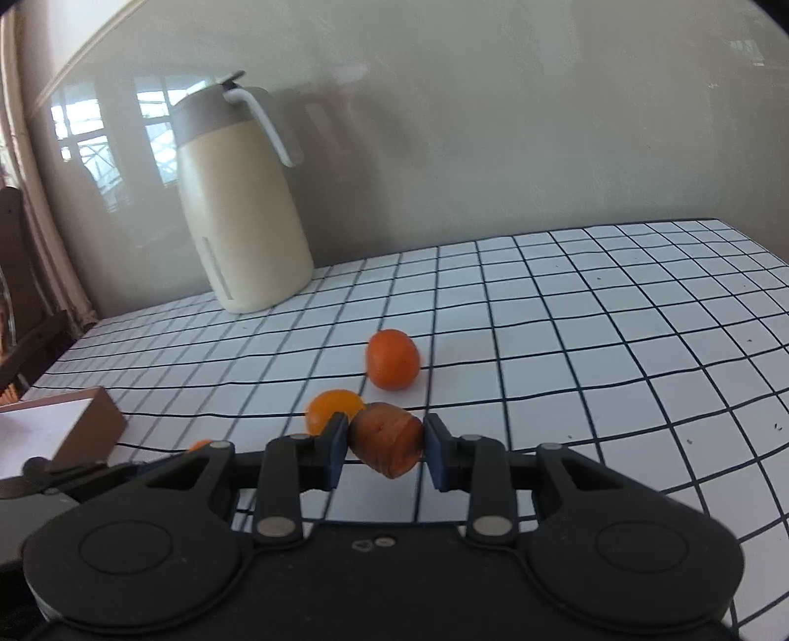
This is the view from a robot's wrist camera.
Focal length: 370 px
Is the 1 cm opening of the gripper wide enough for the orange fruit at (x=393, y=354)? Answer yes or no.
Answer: No.
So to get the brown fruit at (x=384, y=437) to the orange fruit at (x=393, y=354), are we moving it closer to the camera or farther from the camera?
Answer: Farther.
